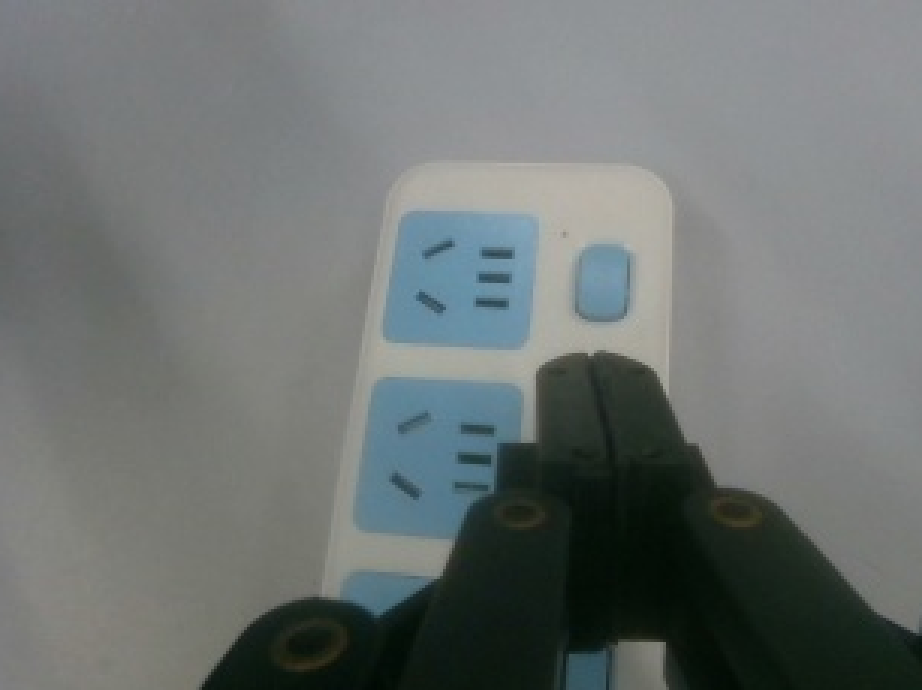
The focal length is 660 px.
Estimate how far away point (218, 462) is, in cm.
17.6
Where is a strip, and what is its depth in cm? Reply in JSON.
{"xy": [450, 212], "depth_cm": 15.8}
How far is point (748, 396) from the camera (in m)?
0.17
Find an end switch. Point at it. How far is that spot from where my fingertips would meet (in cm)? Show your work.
Where the fingertips would meet: pixel (584, 399), depth ≈ 11.2 cm
End switch: pixel (604, 278), depth ≈ 14.8 cm
Forward = object depth − fingertip depth = 14.8 − 11.2 = 3.6 cm
Right of the fingertips ≈ 0.7 cm
Down from the fingertips ≈ -2.5 cm
Distance = √(forward² + right² + down²) = √(3.6² + 0.7² + (-2.5)²) = 4.4 cm
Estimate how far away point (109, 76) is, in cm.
21.6
